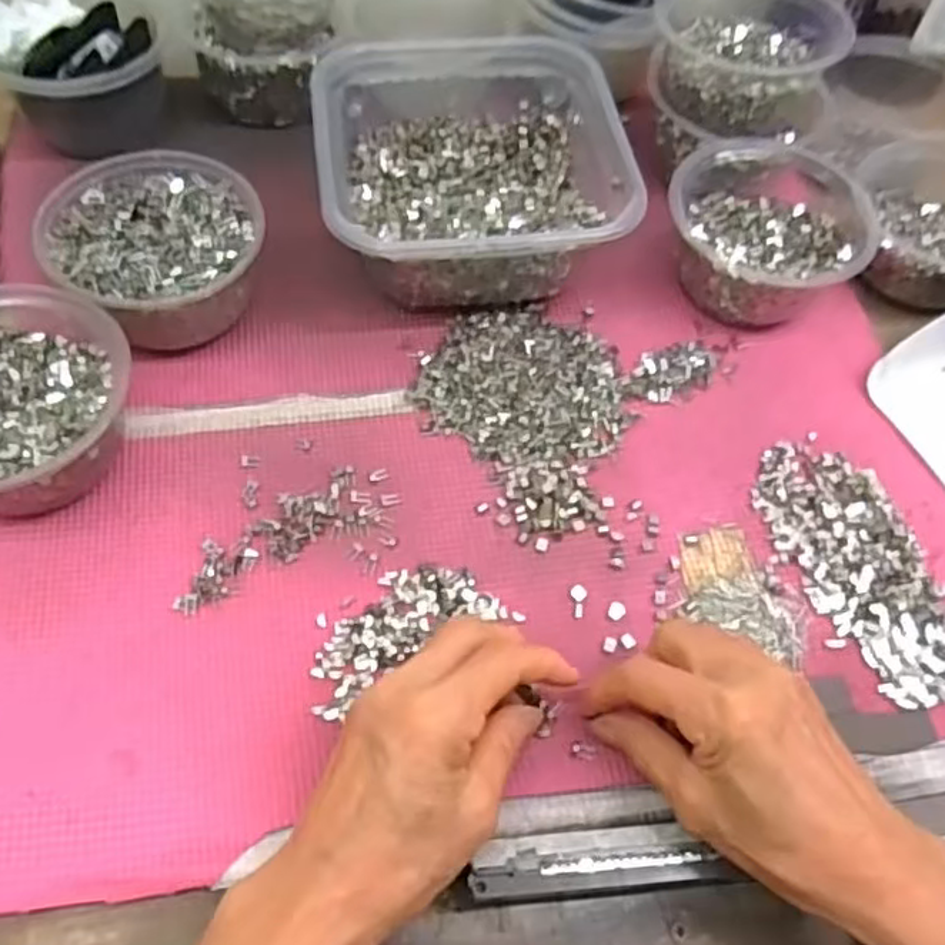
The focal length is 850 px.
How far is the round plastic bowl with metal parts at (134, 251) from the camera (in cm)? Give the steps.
Endpoints: (31, 239), (265, 239)
True span ≈ 13.0 cm
Apparent span = 265 - 31 = 234 px
Depth = focal length × true span / apparent span = 850 × 13.0 / 234 = 47.2 cm
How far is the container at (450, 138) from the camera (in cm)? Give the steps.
Endpoints: (316, 174), (641, 174)
True span ≈ 19.5 cm
Apparent span = 641 - 316 = 325 px
Depth = focal length × true span / apparent span = 850 × 19.5 / 325 = 51.0 cm
